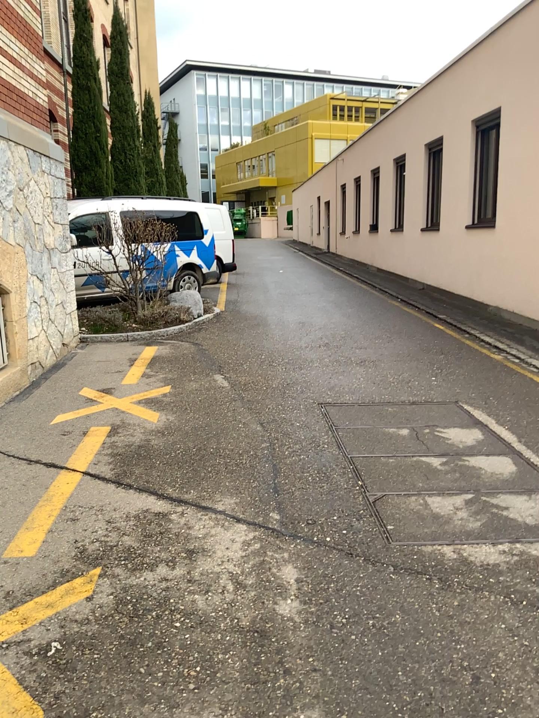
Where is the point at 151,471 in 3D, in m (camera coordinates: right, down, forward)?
(-0.71, 0.73, 3.62)

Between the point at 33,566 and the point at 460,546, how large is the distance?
1.94 meters

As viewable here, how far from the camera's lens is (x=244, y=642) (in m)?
2.17

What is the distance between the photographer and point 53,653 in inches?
83.3

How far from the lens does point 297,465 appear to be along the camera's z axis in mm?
3736

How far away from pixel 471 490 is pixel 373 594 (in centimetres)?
120

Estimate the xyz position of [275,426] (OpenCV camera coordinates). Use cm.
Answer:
(5, 55, 440)

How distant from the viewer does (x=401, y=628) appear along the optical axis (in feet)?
7.38

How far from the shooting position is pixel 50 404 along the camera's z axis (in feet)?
15.9

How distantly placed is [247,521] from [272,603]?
0.67 metres

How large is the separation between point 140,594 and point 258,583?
49 cm

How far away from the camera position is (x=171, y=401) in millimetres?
4914

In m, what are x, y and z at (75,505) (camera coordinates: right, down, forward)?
(-1.02, 0.82, 3.17)

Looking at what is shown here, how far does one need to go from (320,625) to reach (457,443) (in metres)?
2.14

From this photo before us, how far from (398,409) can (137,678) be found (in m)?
3.17

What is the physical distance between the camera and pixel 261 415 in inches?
182

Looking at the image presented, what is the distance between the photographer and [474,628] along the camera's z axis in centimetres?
226

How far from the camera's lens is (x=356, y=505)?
10.6 feet
